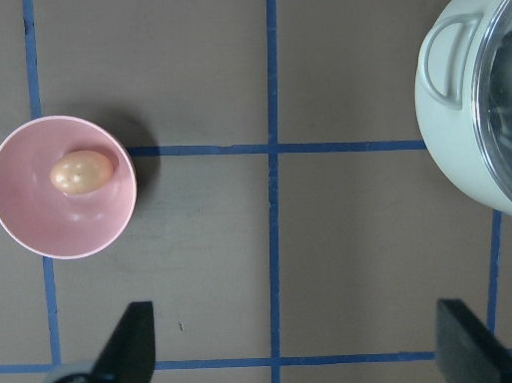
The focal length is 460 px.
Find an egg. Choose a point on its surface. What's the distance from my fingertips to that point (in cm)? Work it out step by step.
Where the fingertips would meet: at (291, 311), depth ~ 16.0 cm
Egg: at (81, 172), depth ~ 43.9 cm
Ahead = object depth - fingertip depth = 43.9 - 16.0 = 27.9 cm
Right of the fingertips ~ -18.0 cm
Down from the fingertips ~ -3.2 cm
Distance = sqrt(ahead**2 + right**2 + down**2) = sqrt(27.9**2 + (-18.0)**2 + (-3.2)**2) = 33.4 cm
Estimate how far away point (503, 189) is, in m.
0.374
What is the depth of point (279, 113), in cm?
47.5
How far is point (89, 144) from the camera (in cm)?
46.0
